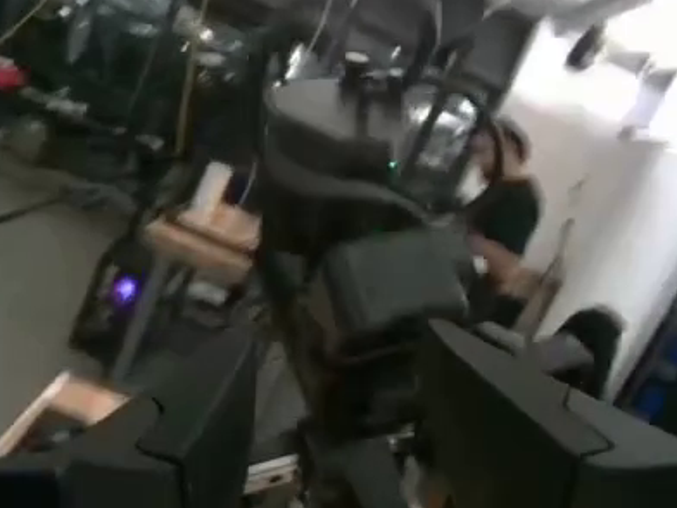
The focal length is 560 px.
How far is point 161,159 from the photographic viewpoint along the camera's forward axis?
431.7 cm

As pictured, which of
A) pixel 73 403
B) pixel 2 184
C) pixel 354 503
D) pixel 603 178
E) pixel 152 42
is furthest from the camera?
pixel 603 178

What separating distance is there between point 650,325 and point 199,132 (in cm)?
381.8

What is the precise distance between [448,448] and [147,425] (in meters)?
0.051

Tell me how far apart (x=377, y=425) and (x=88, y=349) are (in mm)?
2479

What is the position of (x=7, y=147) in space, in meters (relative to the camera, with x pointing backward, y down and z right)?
(-4.437, -0.888, -2.770)

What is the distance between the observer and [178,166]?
435.7cm

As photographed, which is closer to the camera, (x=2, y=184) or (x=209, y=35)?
(x=2, y=184)

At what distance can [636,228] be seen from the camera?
4500 mm

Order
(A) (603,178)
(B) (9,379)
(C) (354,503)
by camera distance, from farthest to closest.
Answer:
(A) (603,178) → (B) (9,379) → (C) (354,503)

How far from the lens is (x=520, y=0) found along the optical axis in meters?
4.706

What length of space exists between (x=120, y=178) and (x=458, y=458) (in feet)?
15.824

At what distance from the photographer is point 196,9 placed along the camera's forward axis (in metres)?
4.394

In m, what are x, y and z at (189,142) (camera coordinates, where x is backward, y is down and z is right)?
(-4.489, -0.913, -1.230)

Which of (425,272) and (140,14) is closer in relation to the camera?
(425,272)

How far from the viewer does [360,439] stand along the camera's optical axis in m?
0.229

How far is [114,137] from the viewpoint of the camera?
4240 mm

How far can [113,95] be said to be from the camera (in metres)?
4.312

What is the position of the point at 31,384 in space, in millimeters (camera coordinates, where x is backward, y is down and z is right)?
(-2094, 510, -1198)

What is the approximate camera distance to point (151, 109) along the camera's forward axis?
4.396 metres

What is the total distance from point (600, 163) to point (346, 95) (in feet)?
16.599

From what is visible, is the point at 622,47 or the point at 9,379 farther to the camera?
the point at 622,47

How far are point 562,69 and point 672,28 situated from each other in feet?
2.811
